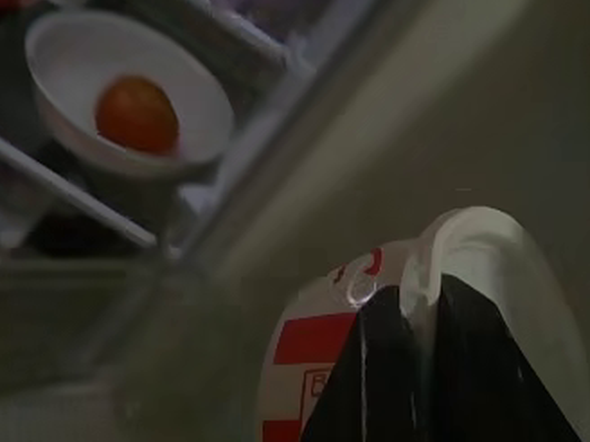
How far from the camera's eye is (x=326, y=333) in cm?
12.7

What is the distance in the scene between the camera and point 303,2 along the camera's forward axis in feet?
1.199

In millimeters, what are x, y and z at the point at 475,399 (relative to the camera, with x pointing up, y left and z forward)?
(-19, -19, 77)

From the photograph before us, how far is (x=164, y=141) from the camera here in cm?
44.9

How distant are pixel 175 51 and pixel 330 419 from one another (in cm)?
43.8

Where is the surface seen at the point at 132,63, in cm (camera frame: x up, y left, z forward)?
(10.0, 10.3, 46.7)

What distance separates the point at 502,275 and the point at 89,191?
1.233ft

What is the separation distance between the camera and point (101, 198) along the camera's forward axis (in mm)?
466

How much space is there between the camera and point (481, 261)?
127 millimetres

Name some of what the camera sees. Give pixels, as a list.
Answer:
- cup (319, 385)

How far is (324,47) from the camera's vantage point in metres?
0.357

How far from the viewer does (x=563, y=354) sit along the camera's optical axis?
13.6 centimetres

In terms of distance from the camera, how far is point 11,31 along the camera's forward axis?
1.419 feet
